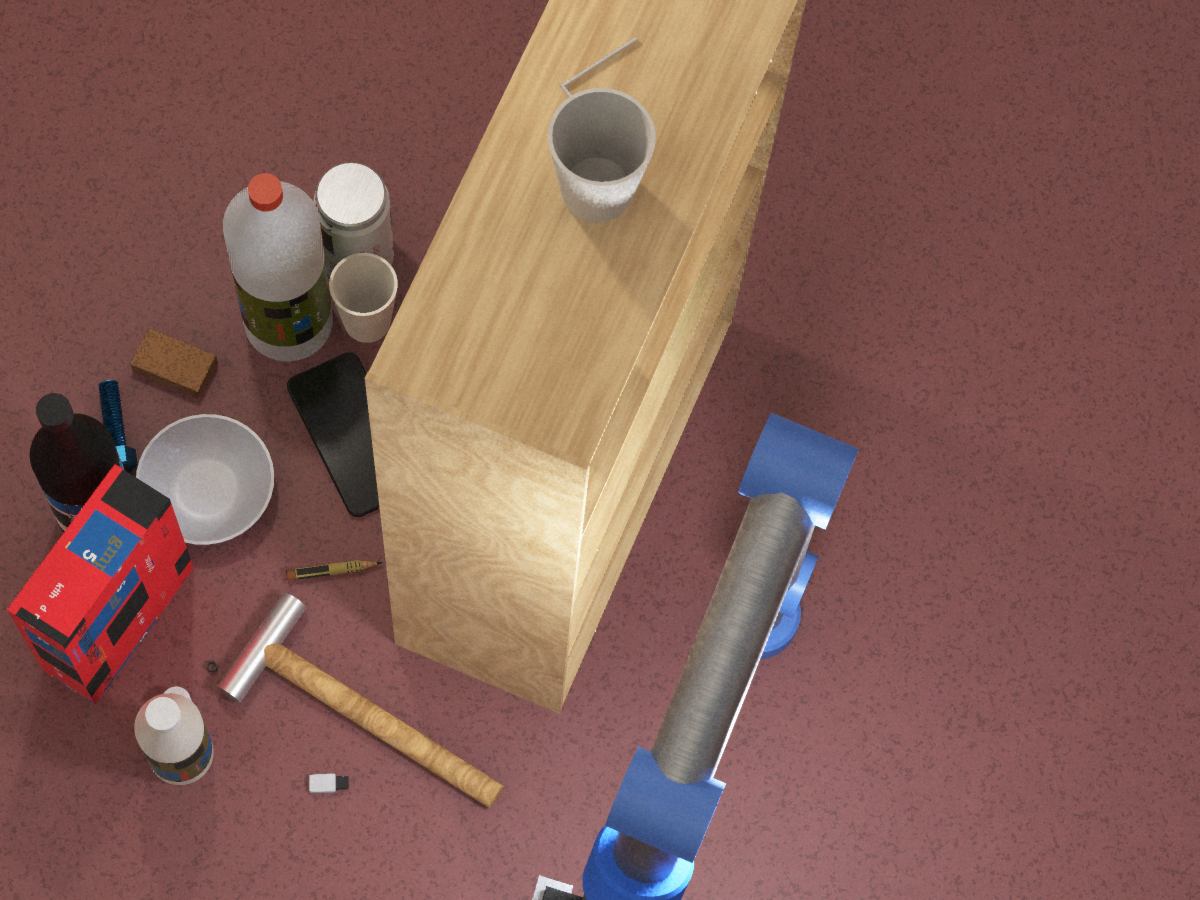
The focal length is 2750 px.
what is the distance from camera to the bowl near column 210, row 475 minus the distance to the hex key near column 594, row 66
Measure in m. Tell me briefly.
Depth difference is 0.64 meters.
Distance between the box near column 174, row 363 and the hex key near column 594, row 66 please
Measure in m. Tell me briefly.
Roughly 0.80 meters.
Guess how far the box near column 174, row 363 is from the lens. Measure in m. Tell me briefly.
2.67 meters, roughly.
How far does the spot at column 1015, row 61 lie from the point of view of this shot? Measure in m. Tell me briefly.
I'd say 2.84 meters.
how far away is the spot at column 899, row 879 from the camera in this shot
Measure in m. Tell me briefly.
2.56 meters, roughly.
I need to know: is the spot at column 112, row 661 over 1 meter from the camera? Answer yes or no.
yes
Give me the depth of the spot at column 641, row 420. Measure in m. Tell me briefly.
Approximately 2.31 meters.
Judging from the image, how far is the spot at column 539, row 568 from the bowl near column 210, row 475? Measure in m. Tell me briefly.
About 0.58 meters.
